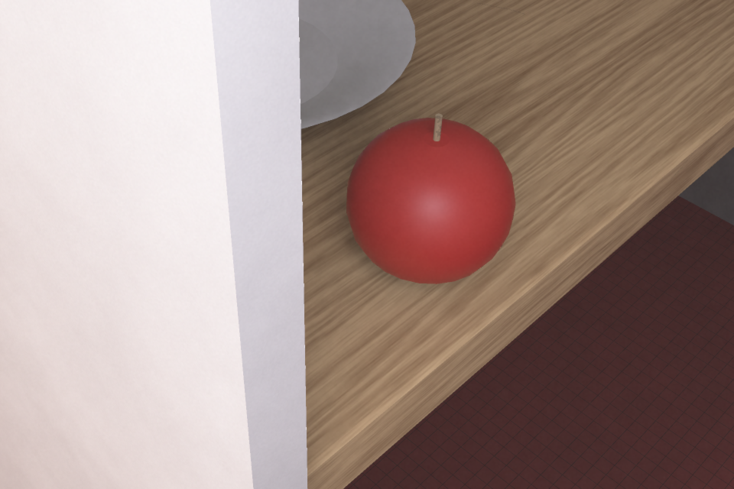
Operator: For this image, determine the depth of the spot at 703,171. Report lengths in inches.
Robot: 18.4
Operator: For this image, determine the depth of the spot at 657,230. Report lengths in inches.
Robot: 63.9
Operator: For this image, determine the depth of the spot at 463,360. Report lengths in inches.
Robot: 14.2
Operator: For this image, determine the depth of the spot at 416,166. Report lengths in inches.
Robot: 13.2
